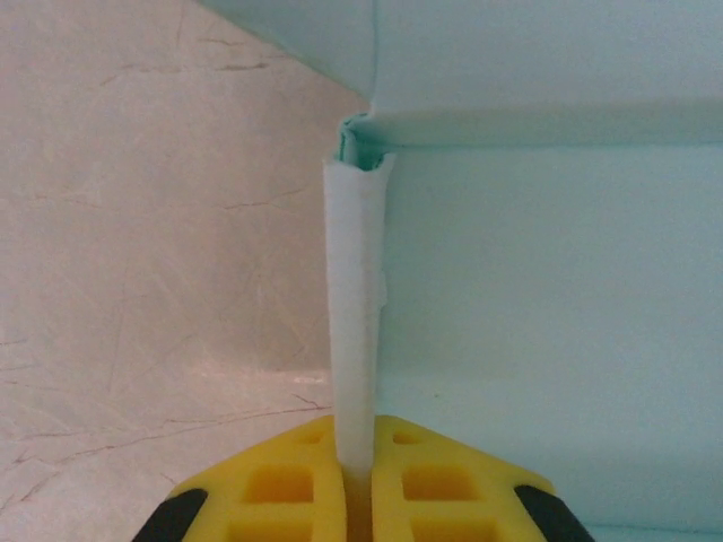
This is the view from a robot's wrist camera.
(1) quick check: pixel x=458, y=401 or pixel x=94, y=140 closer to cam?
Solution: Pixel x=94, y=140.
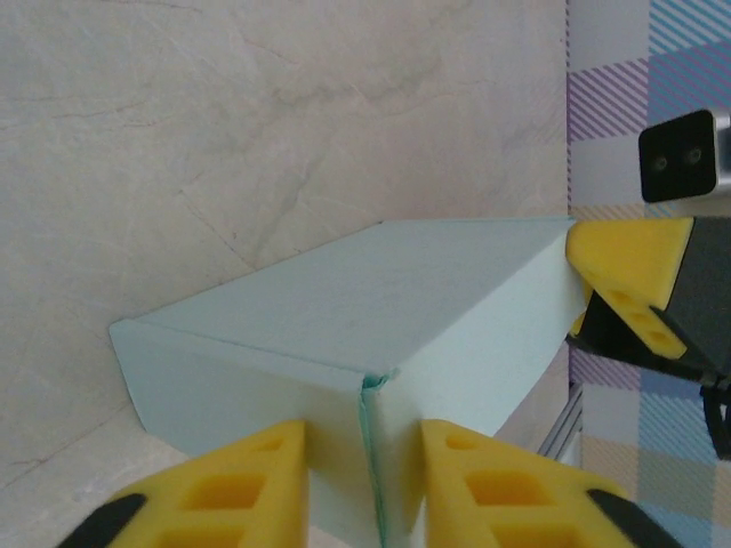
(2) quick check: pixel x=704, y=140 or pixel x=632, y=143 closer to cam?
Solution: Pixel x=704, y=140.
